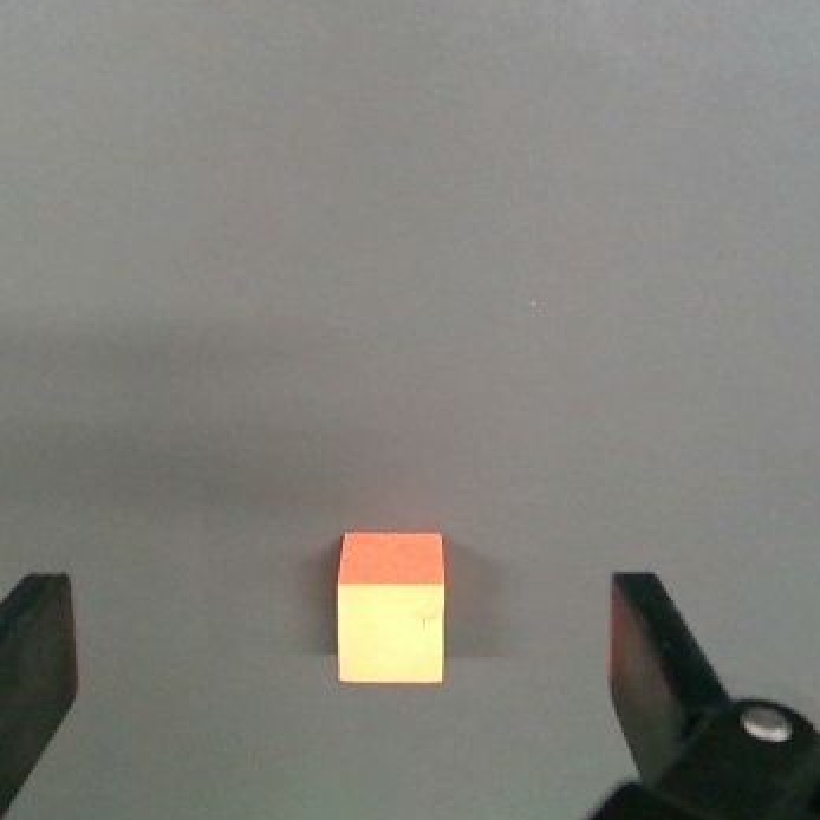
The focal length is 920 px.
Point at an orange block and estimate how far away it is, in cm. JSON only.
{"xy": [391, 584], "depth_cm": 51.2}
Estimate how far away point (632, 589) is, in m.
0.144
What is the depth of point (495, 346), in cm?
53.8
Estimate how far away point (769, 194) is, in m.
0.515
